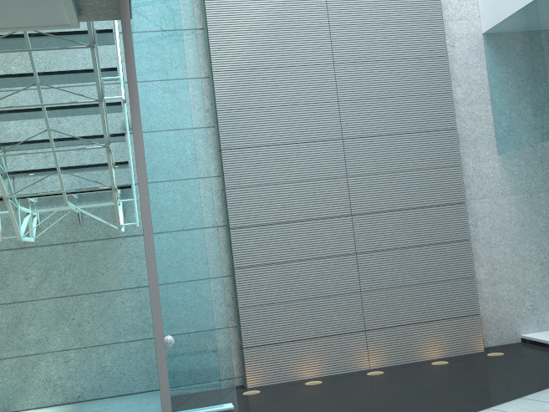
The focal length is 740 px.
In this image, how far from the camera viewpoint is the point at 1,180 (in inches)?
170

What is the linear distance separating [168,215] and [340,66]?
8.47 feet

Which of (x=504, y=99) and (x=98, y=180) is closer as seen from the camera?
(x=98, y=180)

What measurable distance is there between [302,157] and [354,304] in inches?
49.2

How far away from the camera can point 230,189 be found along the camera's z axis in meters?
5.81

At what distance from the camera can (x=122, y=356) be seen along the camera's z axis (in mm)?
5748

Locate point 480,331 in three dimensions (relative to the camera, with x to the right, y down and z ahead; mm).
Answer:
(1705, 1035, 6079)

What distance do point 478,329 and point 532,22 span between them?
8.17ft

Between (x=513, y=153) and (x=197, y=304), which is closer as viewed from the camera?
(x=197, y=304)

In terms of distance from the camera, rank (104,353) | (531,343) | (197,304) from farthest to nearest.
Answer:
(531,343), (104,353), (197,304)

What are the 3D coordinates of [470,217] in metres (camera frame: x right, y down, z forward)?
(1.69, 0.10, 6.33)

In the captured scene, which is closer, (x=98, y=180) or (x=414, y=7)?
(x=98, y=180)

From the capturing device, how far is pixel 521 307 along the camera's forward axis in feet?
20.9

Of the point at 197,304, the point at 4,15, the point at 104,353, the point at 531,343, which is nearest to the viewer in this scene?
the point at 4,15

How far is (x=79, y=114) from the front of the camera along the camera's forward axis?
4440 millimetres

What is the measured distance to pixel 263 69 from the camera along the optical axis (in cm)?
590

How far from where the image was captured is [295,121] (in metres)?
5.92

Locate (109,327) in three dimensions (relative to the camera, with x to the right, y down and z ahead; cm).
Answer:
(-127, 93, 575)

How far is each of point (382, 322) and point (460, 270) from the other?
790 millimetres

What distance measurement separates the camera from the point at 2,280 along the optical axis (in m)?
5.64

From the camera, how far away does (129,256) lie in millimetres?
5807

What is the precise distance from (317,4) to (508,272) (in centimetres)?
279

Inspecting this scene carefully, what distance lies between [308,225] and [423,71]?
1617 millimetres
